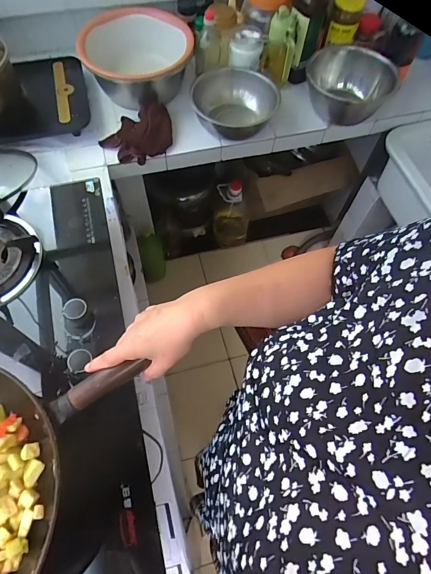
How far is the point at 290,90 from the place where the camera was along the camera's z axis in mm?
1030

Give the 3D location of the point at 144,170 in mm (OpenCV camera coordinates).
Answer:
(-191, -314, 976)

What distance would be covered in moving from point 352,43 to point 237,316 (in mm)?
1004

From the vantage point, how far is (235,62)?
97.4 cm

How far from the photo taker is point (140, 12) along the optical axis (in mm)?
1015

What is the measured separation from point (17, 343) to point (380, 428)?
1450 millimetres

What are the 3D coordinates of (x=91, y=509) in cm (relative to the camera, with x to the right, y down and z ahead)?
(-20.5, 36.7, 59.4)

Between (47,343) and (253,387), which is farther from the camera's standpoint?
(47,343)

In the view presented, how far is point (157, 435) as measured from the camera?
24.41 inches

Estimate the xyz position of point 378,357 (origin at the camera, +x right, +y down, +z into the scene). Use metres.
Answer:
(0.114, 0.049, 0.252)

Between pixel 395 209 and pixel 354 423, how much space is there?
112.8cm

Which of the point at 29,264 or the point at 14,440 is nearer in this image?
the point at 14,440

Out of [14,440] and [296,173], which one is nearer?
[14,440]

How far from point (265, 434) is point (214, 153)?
32.39 inches

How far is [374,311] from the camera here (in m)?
0.285

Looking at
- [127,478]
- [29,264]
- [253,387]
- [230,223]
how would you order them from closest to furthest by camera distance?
[253,387], [127,478], [29,264], [230,223]

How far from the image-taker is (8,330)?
1.348 m

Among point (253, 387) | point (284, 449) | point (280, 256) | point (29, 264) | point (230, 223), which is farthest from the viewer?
point (280, 256)

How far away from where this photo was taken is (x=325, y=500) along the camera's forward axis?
236 mm

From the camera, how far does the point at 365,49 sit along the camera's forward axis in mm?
988

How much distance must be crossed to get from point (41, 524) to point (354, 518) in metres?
0.382

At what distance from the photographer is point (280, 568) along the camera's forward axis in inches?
8.91

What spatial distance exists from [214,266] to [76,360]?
116.5cm
